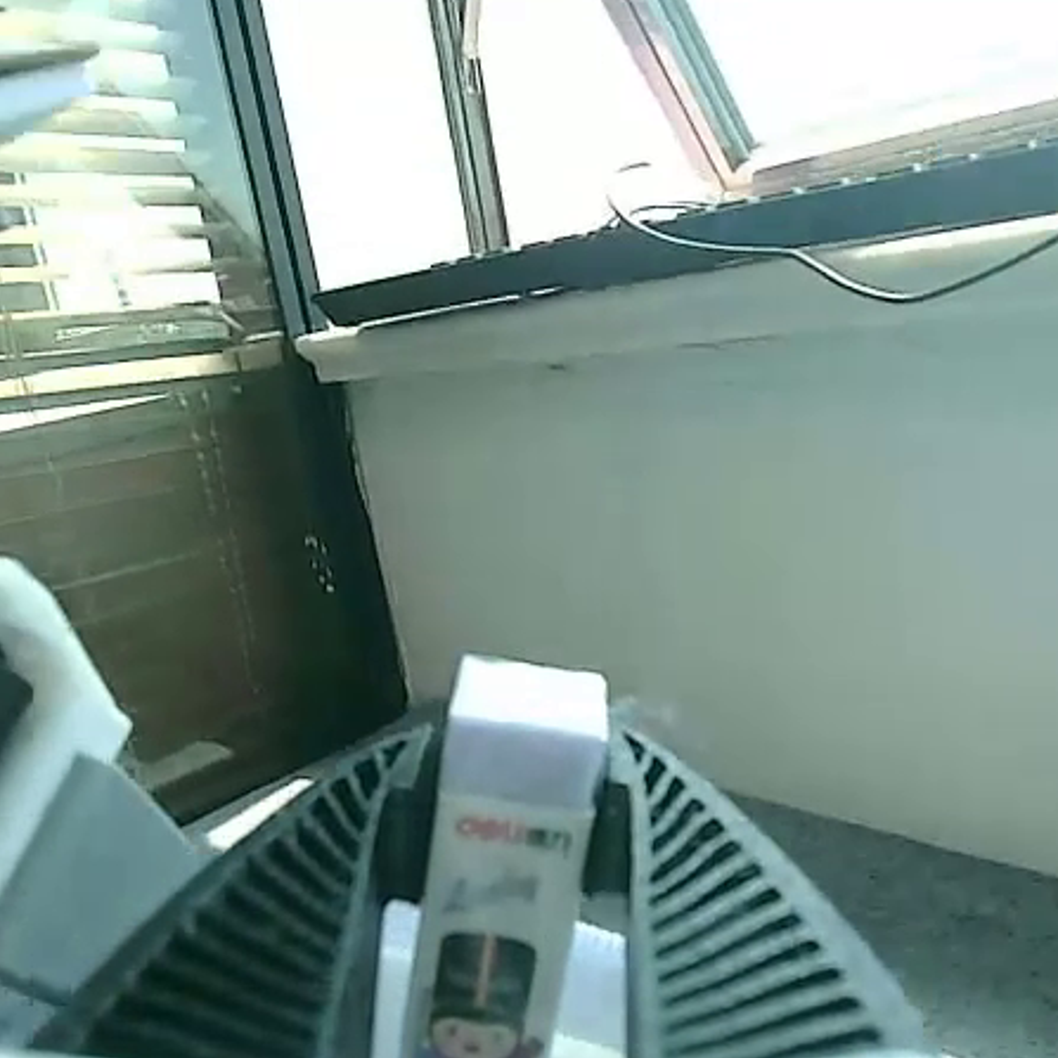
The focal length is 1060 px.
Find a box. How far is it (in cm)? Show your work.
Position in the image: (521, 768)
Edges: (423, 885), (575, 907)
Size in pixels = sqrt((575 - 423)^2 + (907 - 885)^2) = 154 px
Physical size ≈ 1.7 cm
Depth = focal length * physical size / size in pixels = 1060 * 1.7 / 154 = 11.7 cm
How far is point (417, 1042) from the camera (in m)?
0.124
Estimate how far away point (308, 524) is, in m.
0.720
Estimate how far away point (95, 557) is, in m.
0.632
